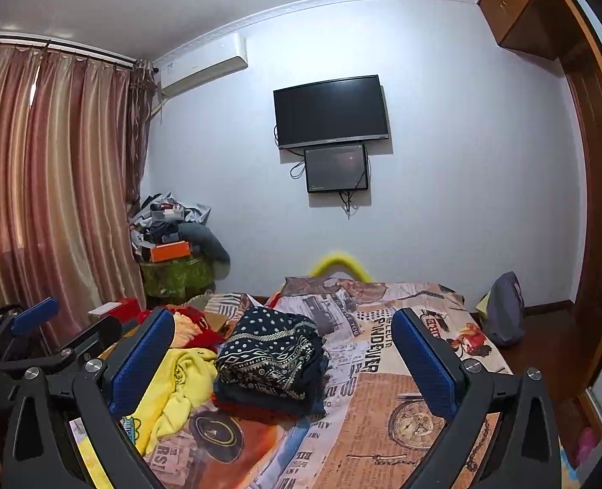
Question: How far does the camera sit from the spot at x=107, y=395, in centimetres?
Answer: roughly 5.7 cm

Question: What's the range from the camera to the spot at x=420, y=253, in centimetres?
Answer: roughly 156.1 cm

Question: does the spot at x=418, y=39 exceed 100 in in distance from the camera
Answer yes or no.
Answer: no

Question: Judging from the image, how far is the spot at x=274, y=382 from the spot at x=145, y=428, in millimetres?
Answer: roughly 286 mm

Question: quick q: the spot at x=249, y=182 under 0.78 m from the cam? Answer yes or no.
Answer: no

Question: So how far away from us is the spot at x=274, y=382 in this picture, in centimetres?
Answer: roughly 42.5 cm

